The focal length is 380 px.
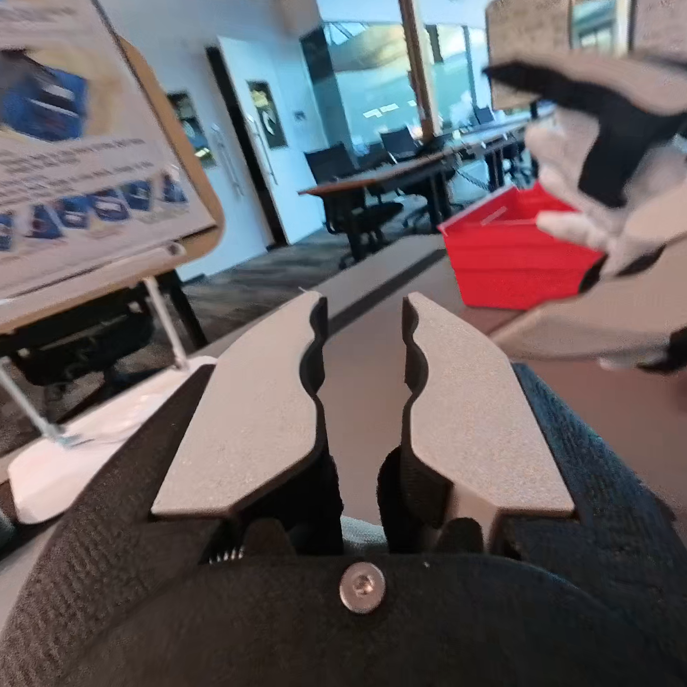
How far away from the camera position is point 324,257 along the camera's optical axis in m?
4.044

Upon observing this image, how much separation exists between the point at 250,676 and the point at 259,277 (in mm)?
4127

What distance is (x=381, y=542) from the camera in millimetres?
217

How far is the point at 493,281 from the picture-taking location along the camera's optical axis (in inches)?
16.10

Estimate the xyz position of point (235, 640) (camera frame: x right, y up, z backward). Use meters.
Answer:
(-0.012, -0.035, -0.048)

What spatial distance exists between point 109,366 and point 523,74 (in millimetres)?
2061

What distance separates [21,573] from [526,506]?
1.188 ft

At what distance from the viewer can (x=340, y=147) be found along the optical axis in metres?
3.112

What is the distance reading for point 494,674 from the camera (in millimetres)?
43

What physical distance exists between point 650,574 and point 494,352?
0.172 ft

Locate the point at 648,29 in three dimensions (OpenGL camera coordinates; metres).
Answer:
(0.839, 0.870, -0.948)

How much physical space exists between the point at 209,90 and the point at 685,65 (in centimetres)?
540.4

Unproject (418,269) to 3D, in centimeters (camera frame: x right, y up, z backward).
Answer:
(13.0, 12.9, -62.9)

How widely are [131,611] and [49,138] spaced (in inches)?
16.86

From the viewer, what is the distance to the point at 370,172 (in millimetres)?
2580

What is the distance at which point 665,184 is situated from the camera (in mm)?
155

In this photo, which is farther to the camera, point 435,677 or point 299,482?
point 299,482

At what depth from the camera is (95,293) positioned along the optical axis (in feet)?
1.204

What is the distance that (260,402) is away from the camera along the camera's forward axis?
85 mm
